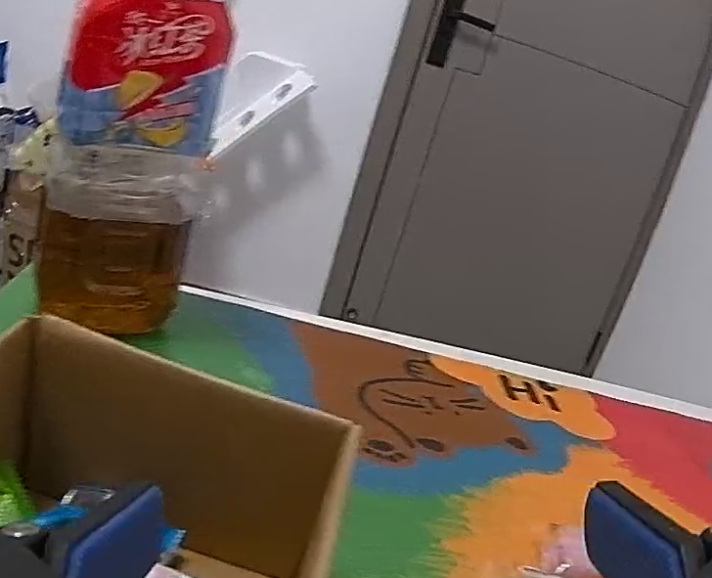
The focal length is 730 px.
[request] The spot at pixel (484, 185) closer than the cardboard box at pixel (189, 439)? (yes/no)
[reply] no
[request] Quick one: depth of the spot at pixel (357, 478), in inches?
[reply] Around 17 in.
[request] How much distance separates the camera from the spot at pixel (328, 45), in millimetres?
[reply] Roughly 1856 mm.
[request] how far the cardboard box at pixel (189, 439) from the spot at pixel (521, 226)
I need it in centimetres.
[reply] They're about 184 cm apart.
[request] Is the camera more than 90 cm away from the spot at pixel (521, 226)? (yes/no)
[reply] yes
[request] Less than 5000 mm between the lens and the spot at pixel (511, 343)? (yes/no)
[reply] yes
